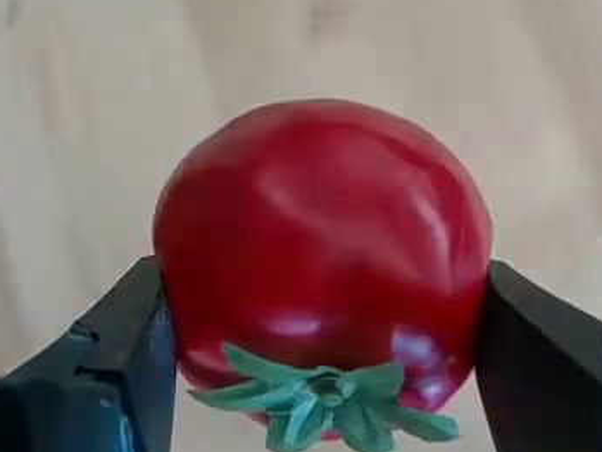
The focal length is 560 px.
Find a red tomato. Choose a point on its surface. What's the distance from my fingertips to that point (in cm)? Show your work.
Where the fingertips would meet: pixel (345, 288), depth: about 10.9 cm
Red tomato: pixel (325, 228), depth: about 8.5 cm
Ahead = object depth - fingertip depth = 8.5 - 10.9 = -2.4 cm
Right of the fingertips: about -0.5 cm
Down from the fingertips: about -1.3 cm
Total distance = sqrt(ahead^2 + right^2 + down^2) = sqrt((-2.4)^2 + (-0.5)^2 + (-1.3)^2) = 2.8 cm
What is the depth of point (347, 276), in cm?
8.5
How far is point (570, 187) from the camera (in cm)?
22.5
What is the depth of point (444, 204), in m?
0.086
